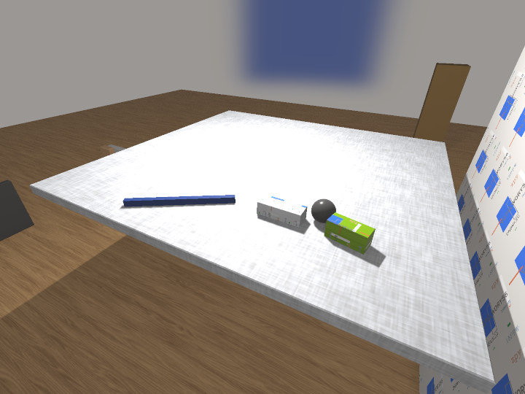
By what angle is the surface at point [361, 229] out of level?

0°.

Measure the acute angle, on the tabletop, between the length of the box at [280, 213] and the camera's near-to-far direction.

61°.

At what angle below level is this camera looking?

31°.

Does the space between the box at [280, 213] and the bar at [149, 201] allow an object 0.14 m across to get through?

Nope.

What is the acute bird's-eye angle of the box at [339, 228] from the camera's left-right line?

40°.

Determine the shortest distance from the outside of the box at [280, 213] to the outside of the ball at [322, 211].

0.01 m.

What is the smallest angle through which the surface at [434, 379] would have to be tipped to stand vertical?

0°.

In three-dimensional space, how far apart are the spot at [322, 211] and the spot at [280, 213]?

0.10 m.

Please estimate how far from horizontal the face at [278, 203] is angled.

1°.

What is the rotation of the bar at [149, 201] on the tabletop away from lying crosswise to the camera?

5°.

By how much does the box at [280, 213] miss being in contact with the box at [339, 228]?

0.06 m.

